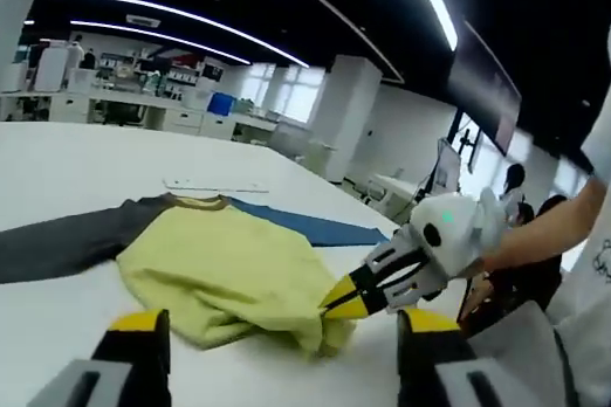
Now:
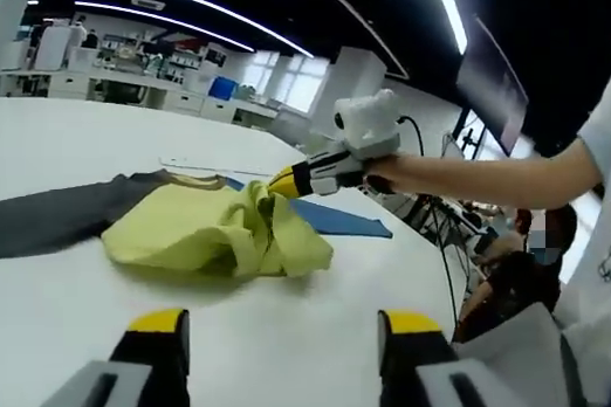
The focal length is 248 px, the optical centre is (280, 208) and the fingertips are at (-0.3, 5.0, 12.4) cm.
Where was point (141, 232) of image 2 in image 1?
[152, 255]
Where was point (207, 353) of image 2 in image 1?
[215, 377]
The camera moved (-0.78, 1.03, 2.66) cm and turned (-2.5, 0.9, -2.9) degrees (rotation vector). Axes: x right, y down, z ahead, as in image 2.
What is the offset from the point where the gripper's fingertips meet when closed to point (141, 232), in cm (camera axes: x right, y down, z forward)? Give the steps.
In image 1: (152, 255)
Lens distortion: too large to triangulate
Estimated depth ≈ 26.4 cm
Right of the camera ≈ -16.8 cm
Down from the camera ≈ 2.9 cm
From the fingertips = (right, down, depth) - fingertips = (-16.8, 2.9, 26.4) - (-0.3, 5.0, 12.4) = (-16.5, -2.1, 14.0) cm
Would the fingertips close on that exact spot? no
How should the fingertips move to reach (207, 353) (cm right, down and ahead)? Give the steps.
In image 1: (215, 377)
Lens distortion: too large to triangulate
Estimated depth ≈ 17.7 cm
Right of the camera ≈ -6.1 cm
Down from the camera ≈ 12.3 cm
From the fingertips = (right, down, depth) - fingertips = (-6.1, 12.3, 17.7) - (-0.3, 5.0, 12.4) = (-5.8, 7.3, 5.3) cm
Would the fingertips close on that exact spot? no
